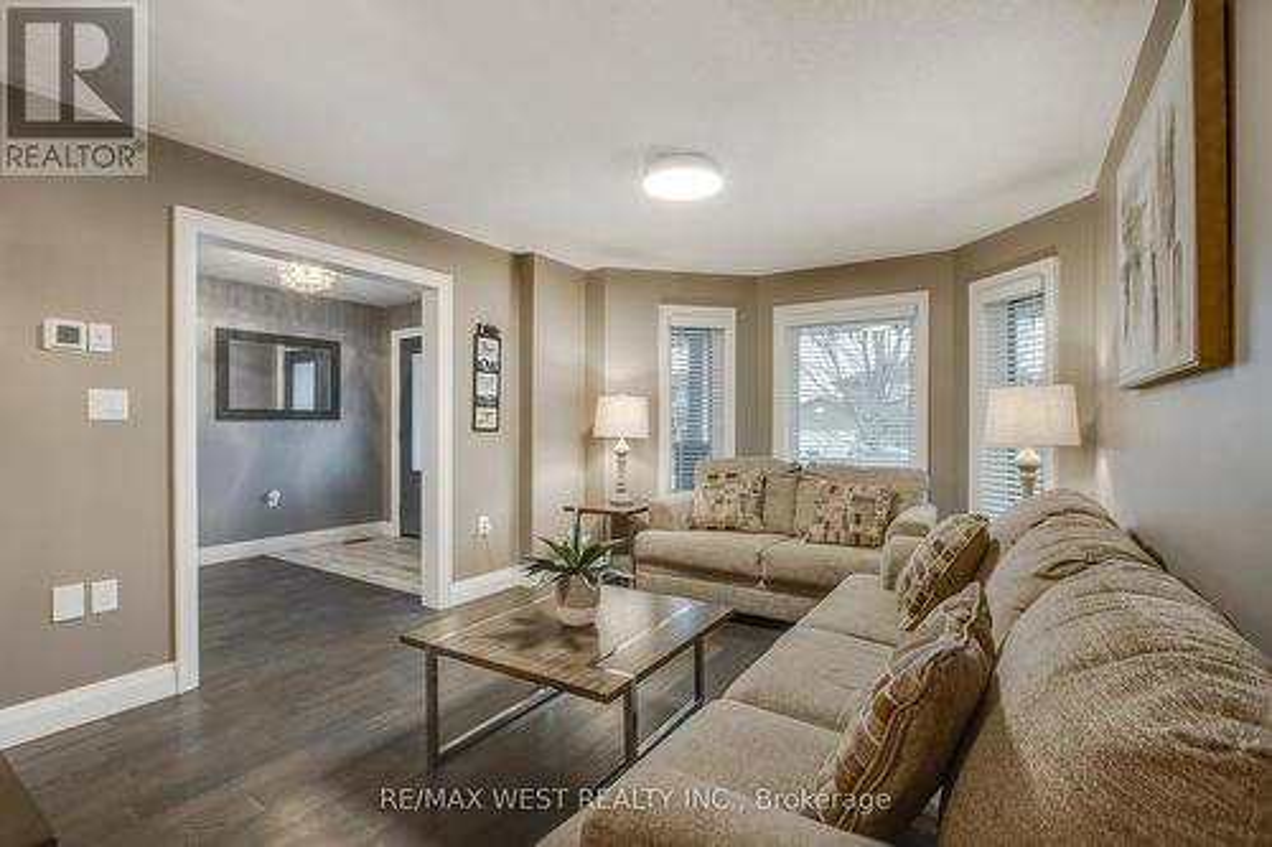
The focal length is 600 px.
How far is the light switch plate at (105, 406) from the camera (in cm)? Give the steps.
Opposite edges: (86, 404), (128, 404)
Real size ≈ 17.5 cm
Size in the image = 128 - 86 = 42 px
Depth = focal length × real size / size in the image = 600 × 17.5 / 42 = 250.0 cm
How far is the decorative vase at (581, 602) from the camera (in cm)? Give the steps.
Opposite edges: (578, 576), (578, 627)
Real size ≈ 18.4 cm
Size in the image = 627 - 576 = 51 px
Depth = focal length × real size / size in the image = 600 × 18.4 / 51 = 216.5 cm
